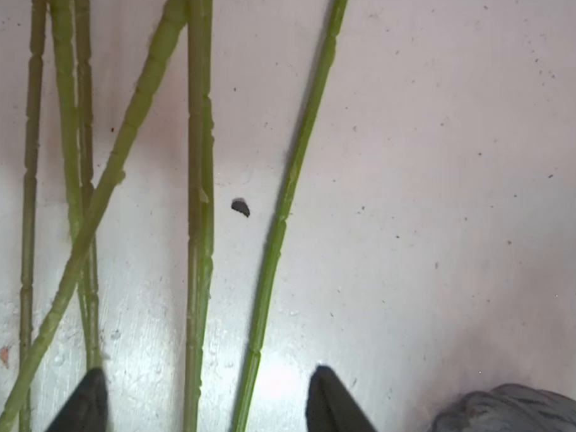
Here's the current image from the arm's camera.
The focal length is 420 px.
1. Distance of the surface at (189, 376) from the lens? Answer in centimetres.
I'd estimate 17.0 cm.
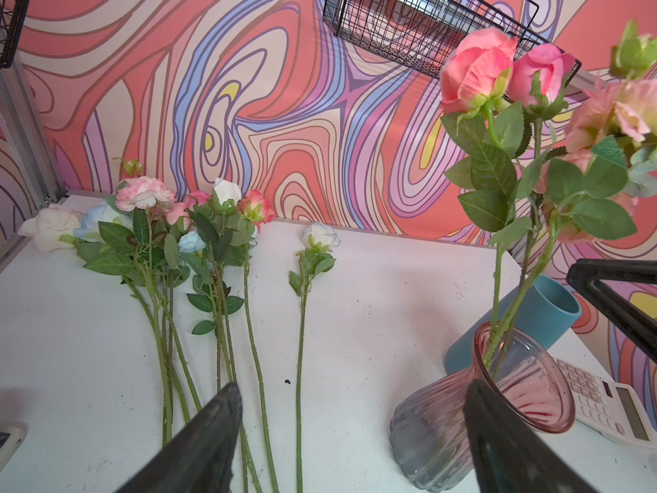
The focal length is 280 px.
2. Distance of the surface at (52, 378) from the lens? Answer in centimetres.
I'd estimate 34.4 cm.
